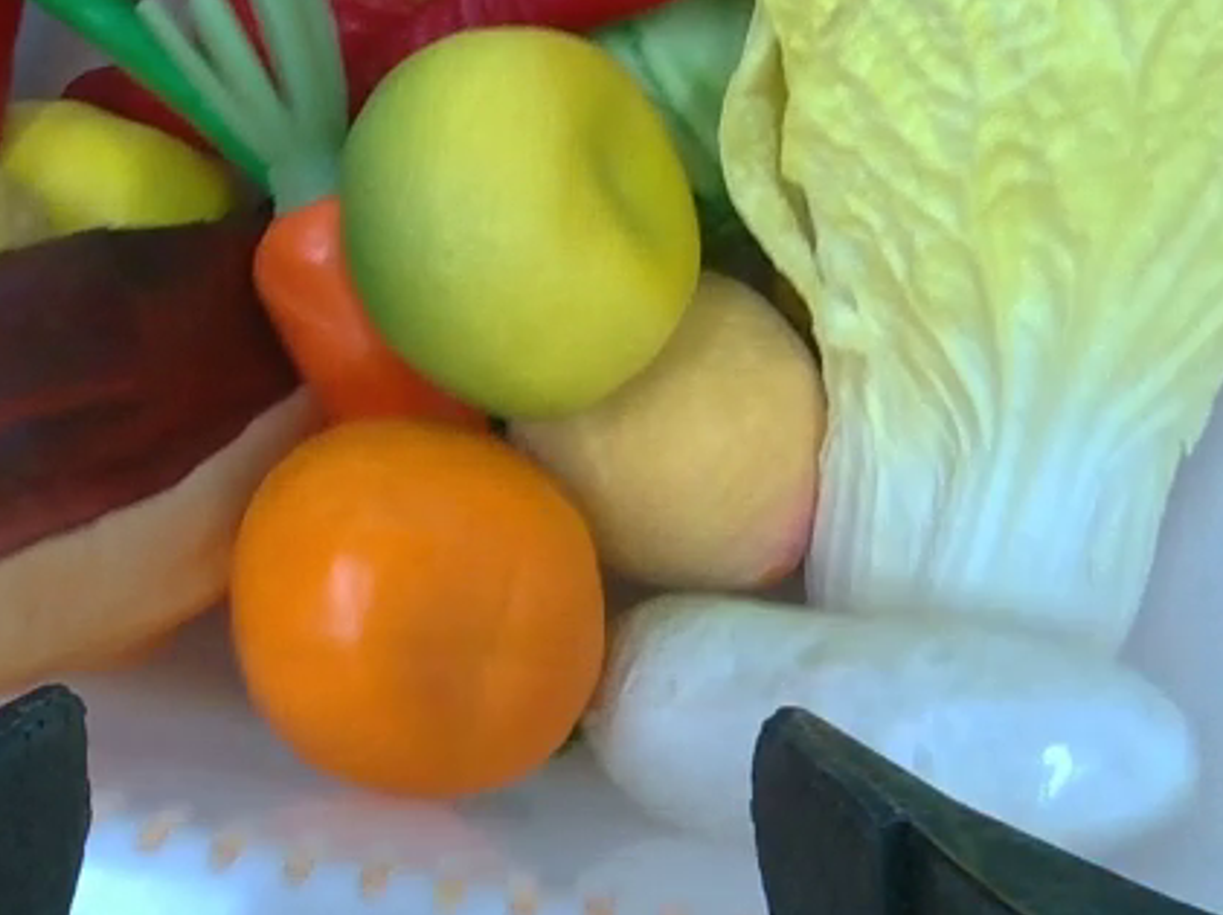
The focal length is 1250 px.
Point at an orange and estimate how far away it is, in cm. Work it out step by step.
Pixel: (413, 564)
Opposite edges: (230, 608), (602, 608)
Size in pixels = 602 - 230 = 372 px
Actual size ≈ 7.5 cm
Distance = focal length * actual size / size in pixels = 1250 * 7.5 / 372 = 25.2 cm
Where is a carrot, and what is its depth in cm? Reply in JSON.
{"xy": [364, 387], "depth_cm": 26.5}
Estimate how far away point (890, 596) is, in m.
0.264
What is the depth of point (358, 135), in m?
0.232
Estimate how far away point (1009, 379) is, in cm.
22.4
